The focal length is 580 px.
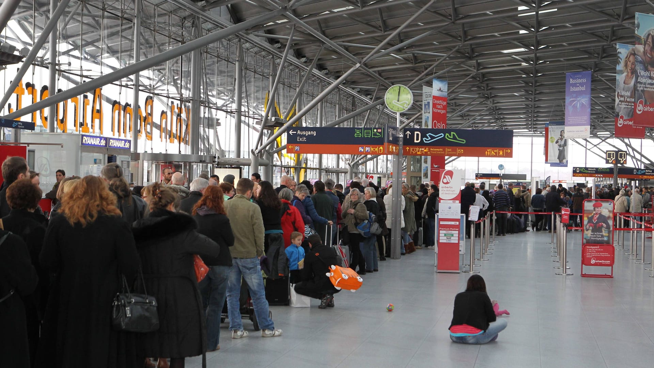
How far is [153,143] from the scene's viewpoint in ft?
58.5

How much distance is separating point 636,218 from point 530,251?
6168mm

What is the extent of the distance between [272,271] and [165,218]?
3295 millimetres

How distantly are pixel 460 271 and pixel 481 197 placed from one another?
18.9 ft

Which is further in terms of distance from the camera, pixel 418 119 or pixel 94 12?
pixel 418 119

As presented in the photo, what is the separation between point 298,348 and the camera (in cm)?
558

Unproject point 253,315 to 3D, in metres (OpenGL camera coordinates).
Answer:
(-0.80, -1.44, -6.37)

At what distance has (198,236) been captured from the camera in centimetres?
399

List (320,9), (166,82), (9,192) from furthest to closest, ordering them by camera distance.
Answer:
(320,9)
(166,82)
(9,192)

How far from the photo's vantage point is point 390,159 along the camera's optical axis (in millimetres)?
55312

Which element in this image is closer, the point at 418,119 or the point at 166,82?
the point at 166,82

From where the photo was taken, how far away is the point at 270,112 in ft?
79.4

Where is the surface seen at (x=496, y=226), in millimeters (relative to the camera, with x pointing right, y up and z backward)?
(6150, -1554, -21188)

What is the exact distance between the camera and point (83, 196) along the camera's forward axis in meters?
3.55

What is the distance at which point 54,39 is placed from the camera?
13945 millimetres

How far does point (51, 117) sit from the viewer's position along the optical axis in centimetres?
1396

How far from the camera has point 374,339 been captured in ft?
19.7

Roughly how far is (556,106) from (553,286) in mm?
40496

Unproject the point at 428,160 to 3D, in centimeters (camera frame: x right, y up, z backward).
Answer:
(498, 116, -2856)

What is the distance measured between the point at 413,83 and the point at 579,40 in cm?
797

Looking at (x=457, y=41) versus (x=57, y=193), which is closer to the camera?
(x=57, y=193)

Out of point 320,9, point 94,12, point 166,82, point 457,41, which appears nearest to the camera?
point 94,12

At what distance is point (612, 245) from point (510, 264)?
90.6 inches
